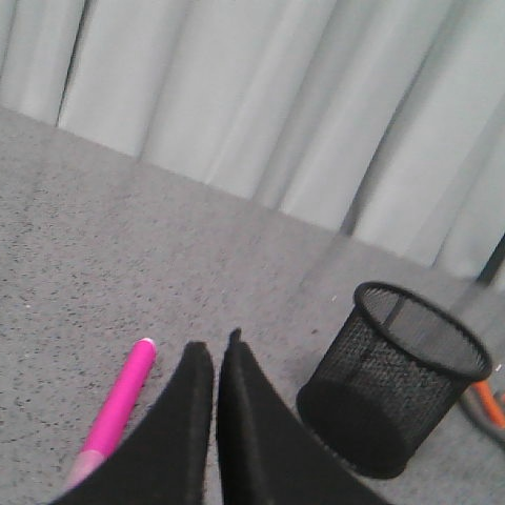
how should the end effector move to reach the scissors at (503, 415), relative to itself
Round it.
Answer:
Right by 0.25 metres / down by 0.23 metres / forward by 0.26 metres
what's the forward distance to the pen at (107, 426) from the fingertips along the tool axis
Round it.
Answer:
About 0.12 metres
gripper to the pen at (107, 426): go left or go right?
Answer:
Left
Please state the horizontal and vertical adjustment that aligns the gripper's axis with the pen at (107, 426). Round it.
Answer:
Left by 0.05 metres / down by 0.11 metres
